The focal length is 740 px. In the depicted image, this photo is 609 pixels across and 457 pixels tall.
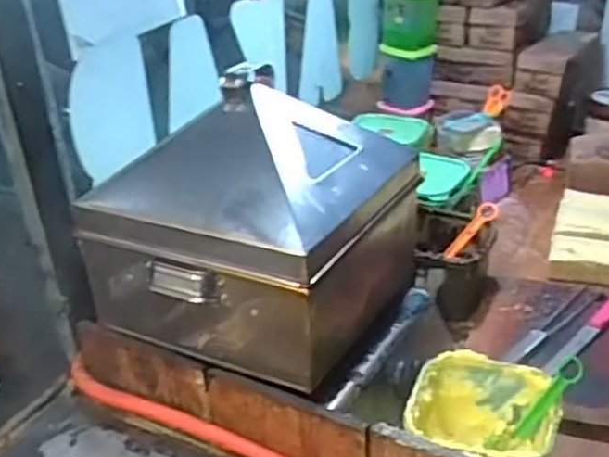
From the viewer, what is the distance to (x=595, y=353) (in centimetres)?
96.7

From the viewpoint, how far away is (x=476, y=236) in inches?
44.13

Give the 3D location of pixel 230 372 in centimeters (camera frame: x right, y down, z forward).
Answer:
(-8.2, 16.0, 81.9)

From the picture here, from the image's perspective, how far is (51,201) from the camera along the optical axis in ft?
2.887

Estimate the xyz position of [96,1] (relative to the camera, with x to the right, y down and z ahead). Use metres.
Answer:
(-0.270, -0.295, 0.984)

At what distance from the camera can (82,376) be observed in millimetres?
907

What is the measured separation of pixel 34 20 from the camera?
0.793 metres

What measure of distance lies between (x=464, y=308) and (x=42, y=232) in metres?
0.592

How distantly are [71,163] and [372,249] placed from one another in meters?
0.445

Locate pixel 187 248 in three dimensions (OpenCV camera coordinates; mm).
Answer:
(-120, 21, 766)

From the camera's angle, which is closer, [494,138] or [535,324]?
[535,324]

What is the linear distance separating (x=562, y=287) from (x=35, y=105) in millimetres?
792

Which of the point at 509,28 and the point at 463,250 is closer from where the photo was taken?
the point at 463,250

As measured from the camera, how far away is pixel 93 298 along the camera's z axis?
94.8 cm

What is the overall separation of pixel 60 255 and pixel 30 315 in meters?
1.266

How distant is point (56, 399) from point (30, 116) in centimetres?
38.2

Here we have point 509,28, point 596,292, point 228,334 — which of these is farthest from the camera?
point 509,28

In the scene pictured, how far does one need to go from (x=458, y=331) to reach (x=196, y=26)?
1.856ft

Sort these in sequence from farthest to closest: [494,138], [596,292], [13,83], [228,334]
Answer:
1. [494,138]
2. [596,292]
3. [228,334]
4. [13,83]

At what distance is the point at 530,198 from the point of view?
1409mm

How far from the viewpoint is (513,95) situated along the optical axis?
4.810ft

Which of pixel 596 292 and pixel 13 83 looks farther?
pixel 596 292

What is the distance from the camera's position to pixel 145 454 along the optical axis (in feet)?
2.865
